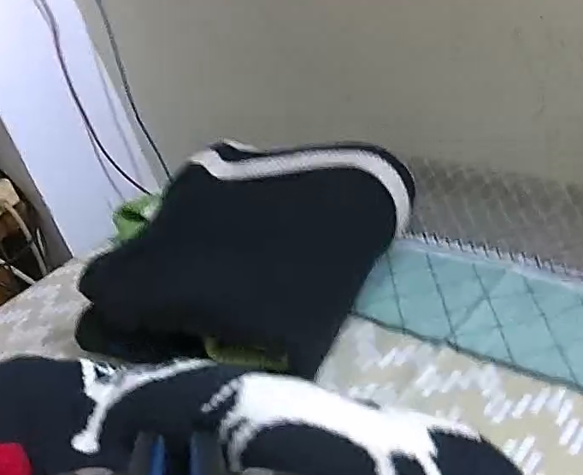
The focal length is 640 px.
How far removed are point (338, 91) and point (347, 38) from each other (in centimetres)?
4.3

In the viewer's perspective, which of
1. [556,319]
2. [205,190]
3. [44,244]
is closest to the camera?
[556,319]

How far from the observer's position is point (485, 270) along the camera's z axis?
330mm

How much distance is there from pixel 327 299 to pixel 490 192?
0.470ft

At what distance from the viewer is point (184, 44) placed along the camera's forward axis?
0.547m

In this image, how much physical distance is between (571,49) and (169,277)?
23.9 centimetres

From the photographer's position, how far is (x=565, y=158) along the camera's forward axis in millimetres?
333

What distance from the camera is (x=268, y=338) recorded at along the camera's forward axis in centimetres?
28.1

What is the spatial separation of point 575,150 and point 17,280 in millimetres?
607

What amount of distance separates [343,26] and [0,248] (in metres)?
0.487

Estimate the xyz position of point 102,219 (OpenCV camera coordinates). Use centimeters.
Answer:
(-21.4, -2.3, 71.2)

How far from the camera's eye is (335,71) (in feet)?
1.423

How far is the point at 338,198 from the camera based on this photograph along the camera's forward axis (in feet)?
1.128

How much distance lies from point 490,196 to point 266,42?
20.2cm

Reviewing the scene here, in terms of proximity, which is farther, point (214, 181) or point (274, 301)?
point (214, 181)

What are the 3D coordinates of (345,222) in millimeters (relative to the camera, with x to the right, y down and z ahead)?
(28, -8, 334)

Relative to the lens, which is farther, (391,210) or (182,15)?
(182,15)

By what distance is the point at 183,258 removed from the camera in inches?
13.23

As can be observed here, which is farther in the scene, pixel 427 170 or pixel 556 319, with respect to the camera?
pixel 427 170

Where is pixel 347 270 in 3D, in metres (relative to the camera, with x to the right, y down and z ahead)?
(0.028, 0.016, 0.321)

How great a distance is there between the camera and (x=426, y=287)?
1.097 feet

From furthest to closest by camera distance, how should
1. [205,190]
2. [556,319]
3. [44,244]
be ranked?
[44,244], [205,190], [556,319]

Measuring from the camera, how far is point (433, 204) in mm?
397
